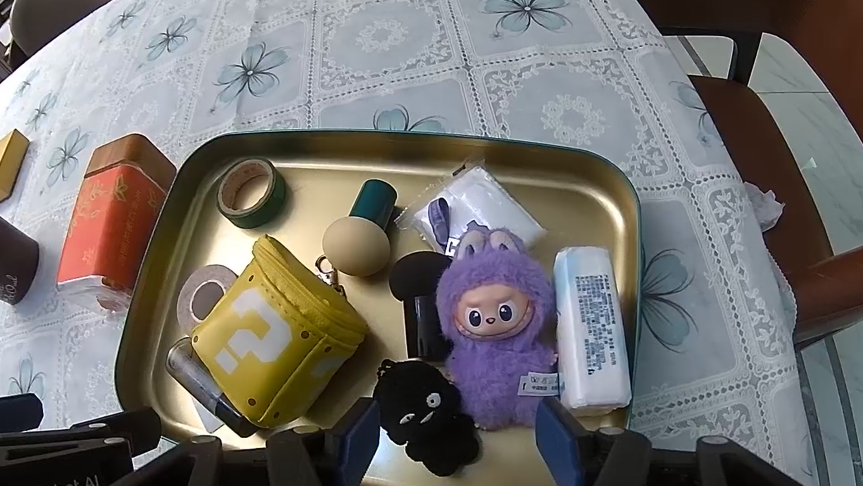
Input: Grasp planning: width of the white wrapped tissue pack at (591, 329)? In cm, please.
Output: 3.0 cm.
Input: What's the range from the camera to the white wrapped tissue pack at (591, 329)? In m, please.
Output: 0.202 m.
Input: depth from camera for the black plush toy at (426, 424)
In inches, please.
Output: 8.5 in.
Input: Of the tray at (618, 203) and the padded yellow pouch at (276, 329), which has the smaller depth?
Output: The padded yellow pouch.
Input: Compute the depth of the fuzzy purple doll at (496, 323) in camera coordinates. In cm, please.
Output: 21.4 cm.
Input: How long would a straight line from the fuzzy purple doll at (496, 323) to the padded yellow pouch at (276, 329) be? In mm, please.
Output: 99 mm.
